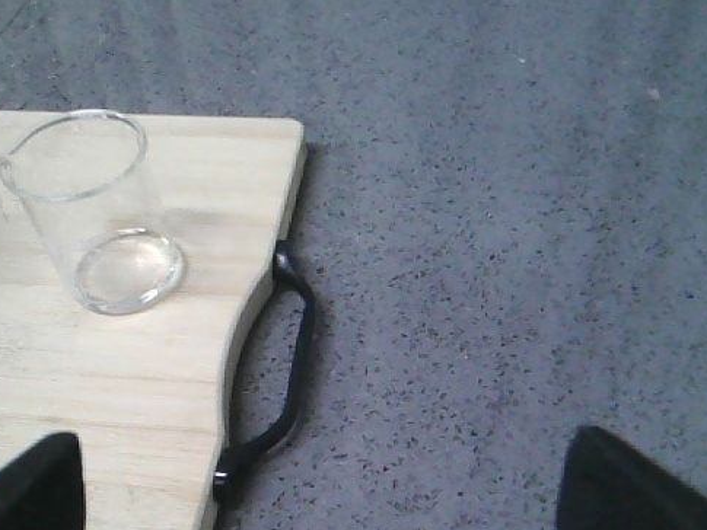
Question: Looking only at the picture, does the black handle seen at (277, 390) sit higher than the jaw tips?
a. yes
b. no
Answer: a

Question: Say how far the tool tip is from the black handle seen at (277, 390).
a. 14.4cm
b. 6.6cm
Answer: a

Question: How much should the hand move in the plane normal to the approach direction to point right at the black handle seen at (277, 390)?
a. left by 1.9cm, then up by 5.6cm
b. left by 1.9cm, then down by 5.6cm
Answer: b

